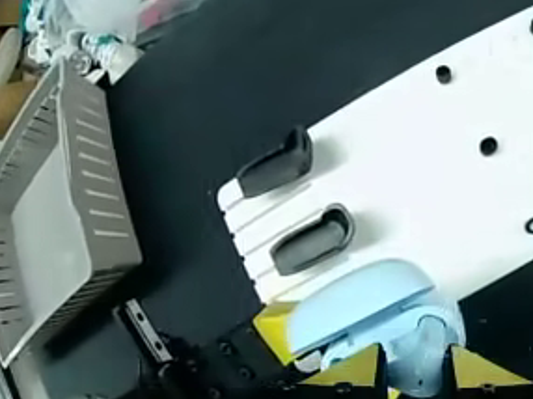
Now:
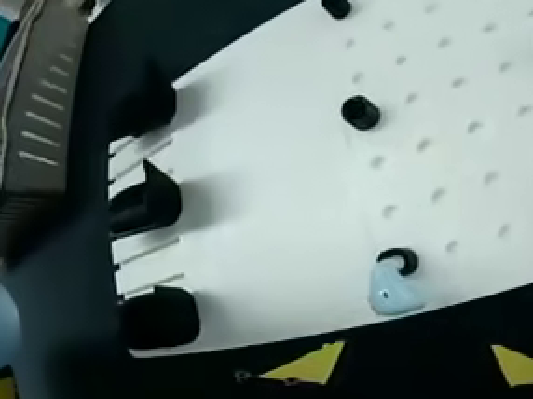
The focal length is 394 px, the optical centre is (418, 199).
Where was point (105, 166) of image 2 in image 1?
[217, 223]
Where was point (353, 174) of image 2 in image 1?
[495, 183]
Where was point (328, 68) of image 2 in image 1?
[451, 119]
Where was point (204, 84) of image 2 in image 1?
[330, 139]
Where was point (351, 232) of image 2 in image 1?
[504, 215]
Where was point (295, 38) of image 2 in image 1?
[413, 100]
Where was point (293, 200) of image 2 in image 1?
[451, 208]
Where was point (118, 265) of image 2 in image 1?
[267, 303]
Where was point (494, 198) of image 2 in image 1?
out of view
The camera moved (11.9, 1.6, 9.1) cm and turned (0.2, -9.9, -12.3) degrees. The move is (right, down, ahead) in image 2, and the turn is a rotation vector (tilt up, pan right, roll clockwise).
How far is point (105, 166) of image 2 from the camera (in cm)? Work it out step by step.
Same point in image 1: (217, 223)
Lens distortion: too large to triangulate
Estimated depth: about 23.3 cm
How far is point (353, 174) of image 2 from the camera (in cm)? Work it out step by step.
Same point in image 1: (495, 183)
Lens distortion: small
Corrected for the turn = (495, 183) rotated by (-0.2, 9.9, 12.3) degrees = (570, 209)
Parallax in x = 570 - 353 = 217 px
Pixels from centre = 570 - 418 = 152 px
Depth = (focal length * move right - pixels from centre * move ahead) / parallax = (394 * 11.9 - 152 * 9.1) / 217 = (4688.6 - 1383.2) / 217 = 3305.4 / 217 = 15.2 cm
